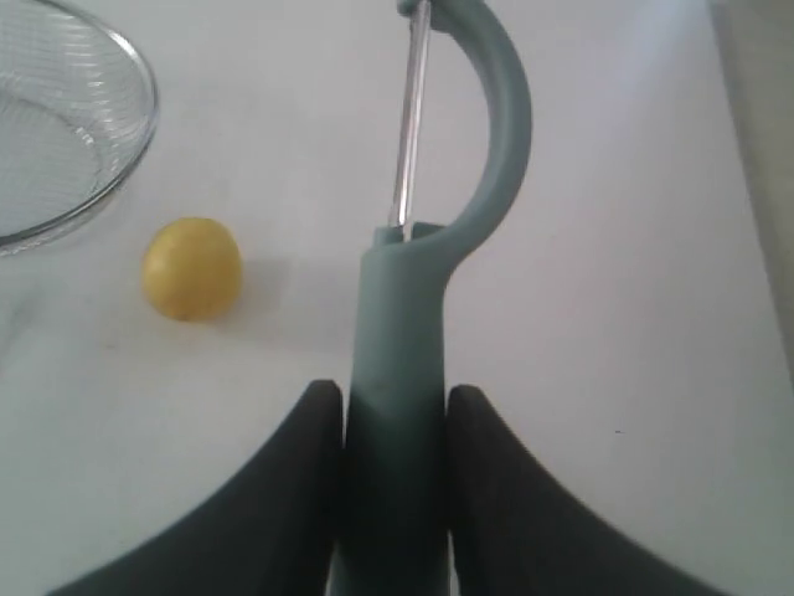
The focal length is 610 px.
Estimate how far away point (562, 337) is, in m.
0.413
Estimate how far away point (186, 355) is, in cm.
37.6
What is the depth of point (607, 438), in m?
0.380
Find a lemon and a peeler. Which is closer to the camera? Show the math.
Lemon: at (191, 268), depth ≈ 34.0 cm
Peeler: at (400, 373), depth ≈ 10.9 cm
Comparison: 10.9 < 34.0
Closer: peeler
